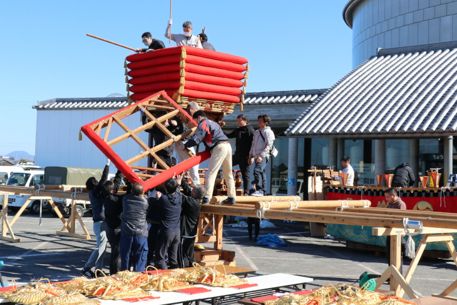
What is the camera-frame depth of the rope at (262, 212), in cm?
737.5
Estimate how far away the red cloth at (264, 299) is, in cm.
585.9
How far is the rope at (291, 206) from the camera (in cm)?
778.9
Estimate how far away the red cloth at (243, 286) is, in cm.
643.0
